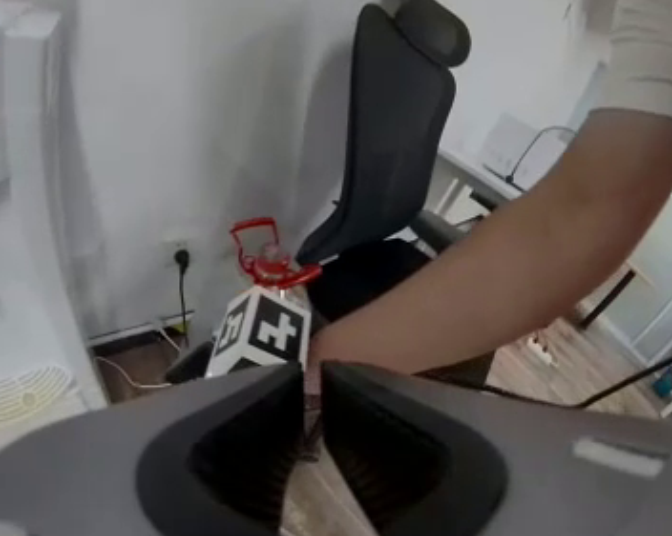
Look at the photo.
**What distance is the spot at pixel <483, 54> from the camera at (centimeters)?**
84

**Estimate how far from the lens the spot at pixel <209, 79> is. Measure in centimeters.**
41

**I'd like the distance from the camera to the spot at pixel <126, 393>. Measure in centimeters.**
66

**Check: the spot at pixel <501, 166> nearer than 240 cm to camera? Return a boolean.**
True

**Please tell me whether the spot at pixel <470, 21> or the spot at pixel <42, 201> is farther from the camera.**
spot at pixel <470, 21>

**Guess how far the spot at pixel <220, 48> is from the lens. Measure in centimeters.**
38

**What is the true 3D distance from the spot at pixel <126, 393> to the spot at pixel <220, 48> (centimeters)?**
87

